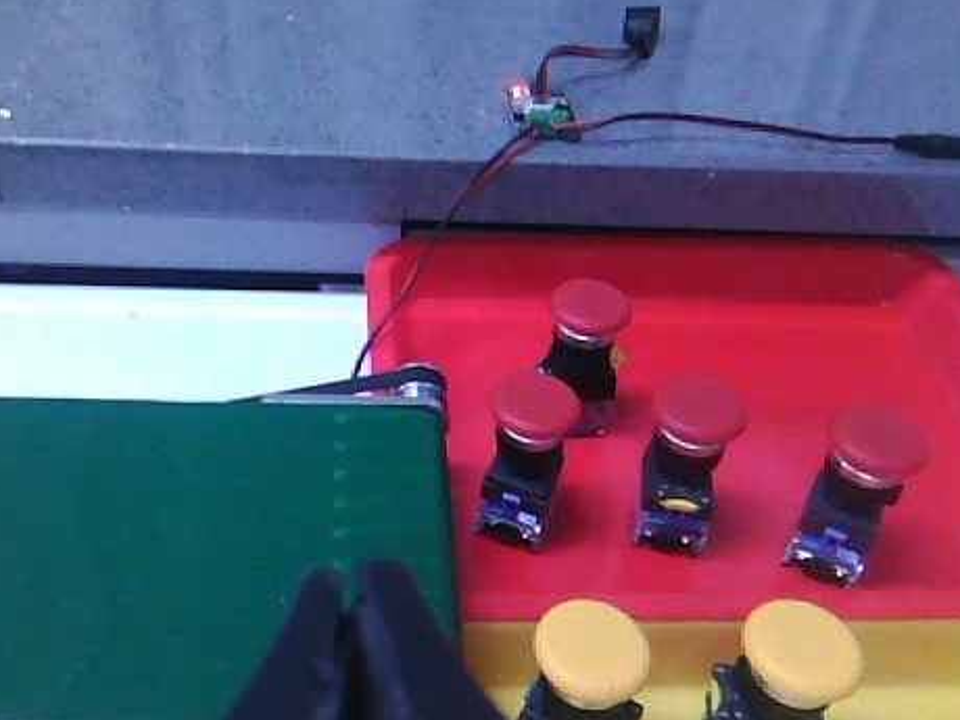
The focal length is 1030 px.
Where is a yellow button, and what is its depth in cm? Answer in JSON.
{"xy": [589, 645], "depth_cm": 33.7}
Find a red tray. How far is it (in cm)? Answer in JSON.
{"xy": [812, 326], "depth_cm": 57.9}
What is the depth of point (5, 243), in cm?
59.5
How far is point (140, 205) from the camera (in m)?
0.557
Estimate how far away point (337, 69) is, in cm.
60.6
